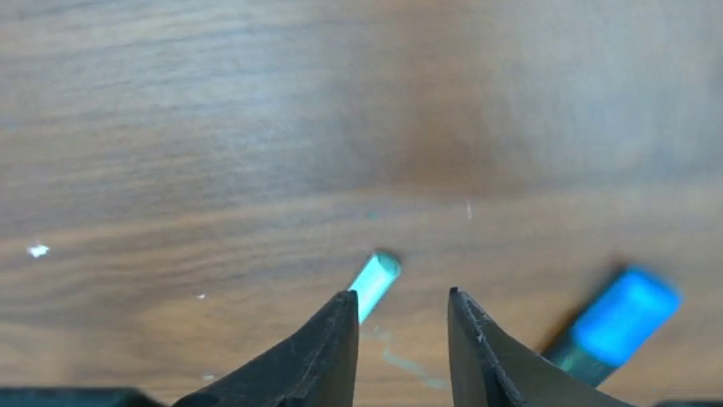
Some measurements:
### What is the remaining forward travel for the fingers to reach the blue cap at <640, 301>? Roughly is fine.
22mm

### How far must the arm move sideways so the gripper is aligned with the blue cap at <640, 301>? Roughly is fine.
Right: 86mm

